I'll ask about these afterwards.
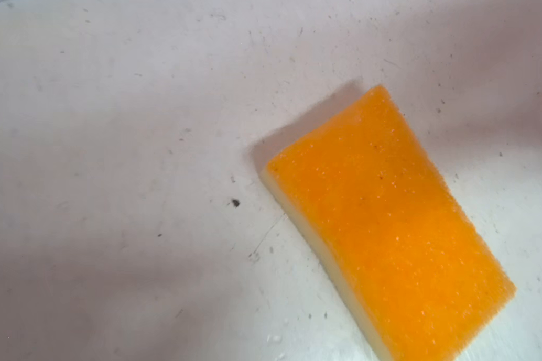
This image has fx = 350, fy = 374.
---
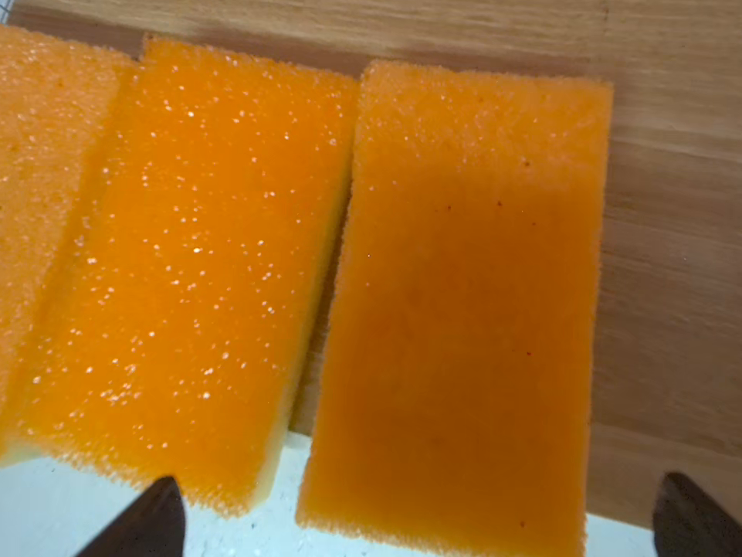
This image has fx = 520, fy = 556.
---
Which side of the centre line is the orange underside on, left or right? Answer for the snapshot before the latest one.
Right.
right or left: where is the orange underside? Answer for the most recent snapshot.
Left.
